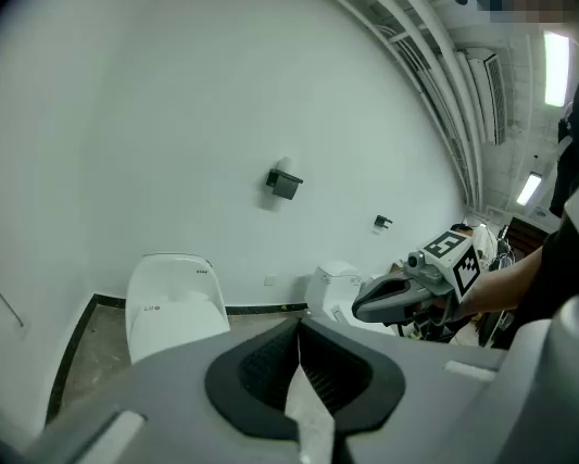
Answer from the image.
The point at (x=378, y=147) appears at a camera distance of 119 cm.
Measured from the camera, the closer of the point at (x=224, y=187) and the point at (x=151, y=311) is the point at (x=151, y=311).
The wall at (x=168, y=126) appears at a camera distance of 64 cm.
Measured from the camera, the point at (x=278, y=296) is 130 cm away.
Between the point at (x=319, y=192) and the point at (x=397, y=203), the lens is nearest to the point at (x=319, y=192).
The camera is separated from the point at (x=251, y=189) by 93 cm.
